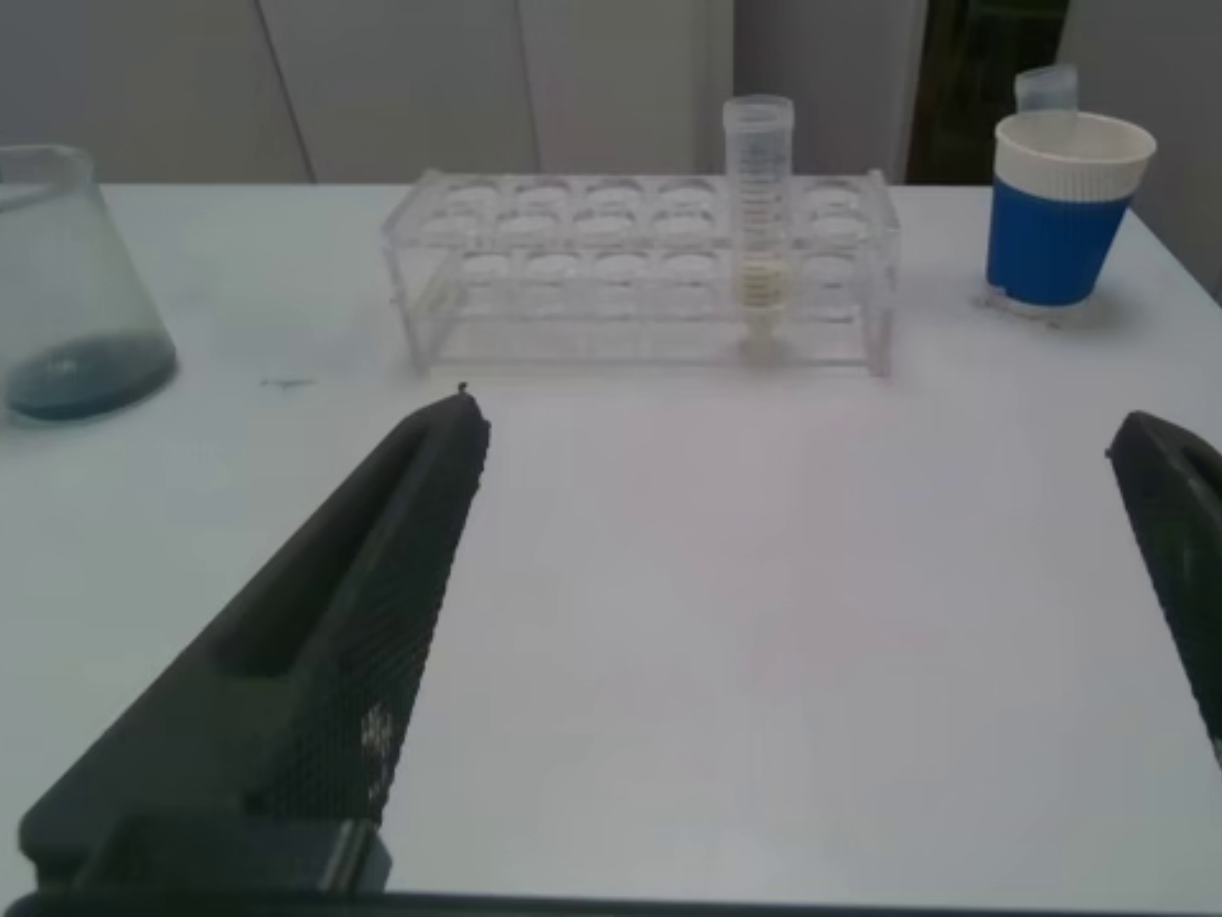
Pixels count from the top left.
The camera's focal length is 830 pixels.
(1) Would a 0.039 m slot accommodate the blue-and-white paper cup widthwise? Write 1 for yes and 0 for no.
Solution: 0
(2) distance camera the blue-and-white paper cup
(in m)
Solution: Somewhere near 0.428 m.
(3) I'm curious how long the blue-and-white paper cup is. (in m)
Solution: 0.101 m.
